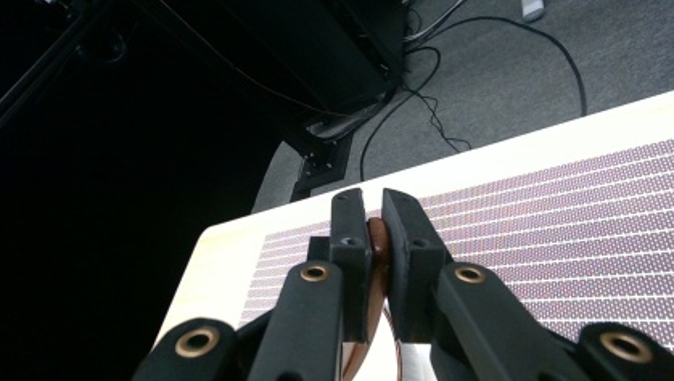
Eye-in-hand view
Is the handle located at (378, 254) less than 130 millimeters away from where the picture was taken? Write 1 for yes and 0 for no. 1
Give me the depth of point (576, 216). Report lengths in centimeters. 23.8 centimeters.
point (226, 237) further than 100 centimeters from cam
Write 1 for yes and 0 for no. 0
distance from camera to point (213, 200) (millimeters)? 1333 millimeters.
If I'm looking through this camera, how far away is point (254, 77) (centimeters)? 158.1 centimeters.
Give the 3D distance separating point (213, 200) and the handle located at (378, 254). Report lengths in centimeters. 133.5 centimeters.
